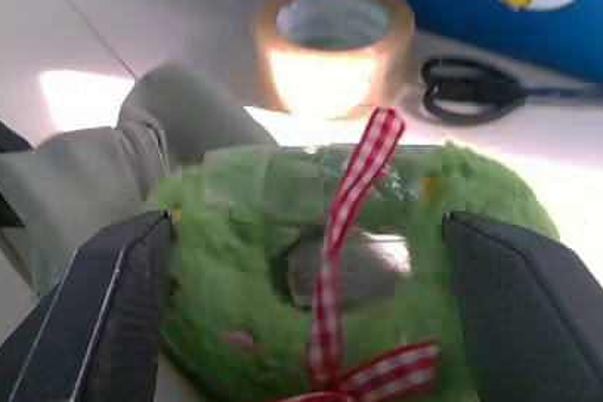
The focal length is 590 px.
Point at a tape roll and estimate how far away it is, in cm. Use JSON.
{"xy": [343, 74], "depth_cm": 35.3}
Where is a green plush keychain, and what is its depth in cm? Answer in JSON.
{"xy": [303, 246], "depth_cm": 10.4}
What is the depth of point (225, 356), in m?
0.106
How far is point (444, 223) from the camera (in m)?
0.102
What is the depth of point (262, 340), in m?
0.101
